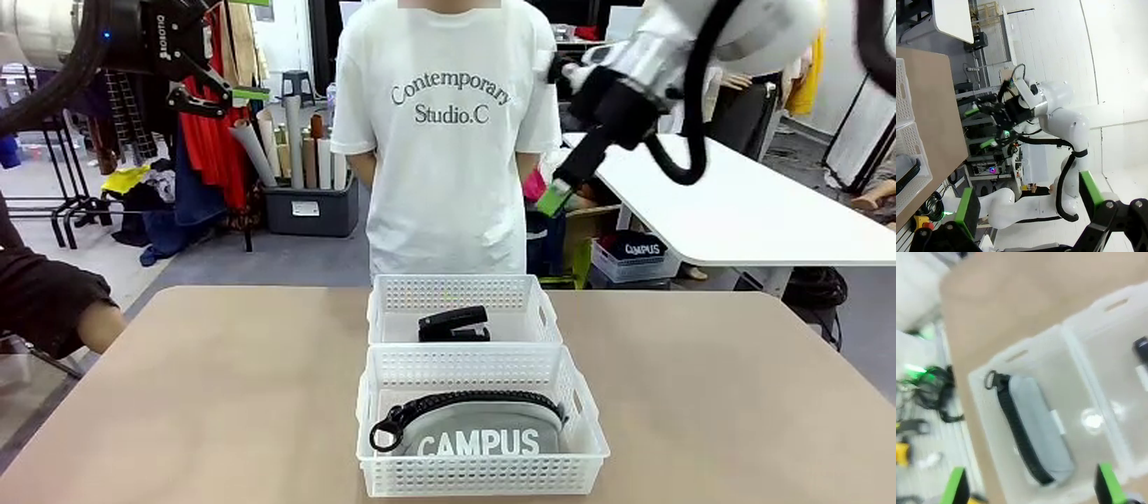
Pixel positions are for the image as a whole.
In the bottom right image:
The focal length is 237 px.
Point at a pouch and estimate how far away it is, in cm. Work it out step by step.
Position in the image: (1038, 431)
Endpoints: (1005, 374), (1061, 482)
Size in pixels = √((1061 - 1005)² + (482 - 374)²) = 122 px
Real size ≈ 21.5 cm
Distance from the camera = focal length · real size / size in pixels = 237 · 21.5 / 122 = 41.8 cm
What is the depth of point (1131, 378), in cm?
40.9
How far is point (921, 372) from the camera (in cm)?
76.1
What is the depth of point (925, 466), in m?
0.709
